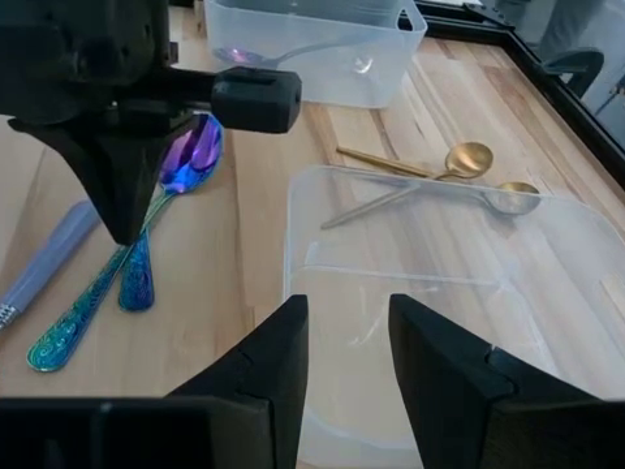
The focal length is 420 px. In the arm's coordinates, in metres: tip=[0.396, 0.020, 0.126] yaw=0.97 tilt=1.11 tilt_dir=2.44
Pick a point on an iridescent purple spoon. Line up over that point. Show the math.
Iridescent purple spoon: at (194, 154)
Going straight down, the gripper lands at: (284, 456)
Offset right in the image ~ -0.077 m
Offset up in the image ~ 0.183 m
Image right, in the arm's axes = (cos(yaw), sin(yaw)) = (cos(0.97), sin(0.97)) = (0.565, 0.825)
Image up, in the arm's axes = (-sin(yaw), cos(yaw)) = (-0.825, 0.565)
Move = offset right * image right + offset up * image up = -0.077 * (0.565, 0.825) + 0.183 * (-0.825, 0.565) = (-0.194, 0.040) m
New position = tip + move = (0.396, 0.020) + (-0.194, 0.040) = (0.202, 0.060) m
Length of the move = sqrt((-0.194)**2 + 0.040**2) = 0.198 m
Already lined up (within 0.02 m)? 0.198 >= 0.02, so no
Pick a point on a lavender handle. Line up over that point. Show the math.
Lavender handle: at (78, 222)
Going straight down, the gripper lands at: (284, 456)
Offset right in the image ~ -0.138 m
Offset up in the image ~ 0.126 m
Image right, in the arm's axes = (cos(yaw), sin(yaw)) = (cos(0.97), sin(0.97)) = (0.565, 0.825)
Image up, in the arm's axes = (-sin(yaw), cos(yaw)) = (-0.825, 0.565)
Move = offset right * image right + offset up * image up = -0.138 * (0.565, 0.825) + 0.126 * (-0.825, 0.565) = (-0.182, -0.043) m
New position = tip + move = (0.396, 0.020) + (-0.182, -0.043) = (0.214, -0.023) m
Length of the move = sqrt((-0.182)**2 + (-0.043)**2) = 0.187 m
Already lined up (within 0.02 m)? 0.187 >= 0.02, so no
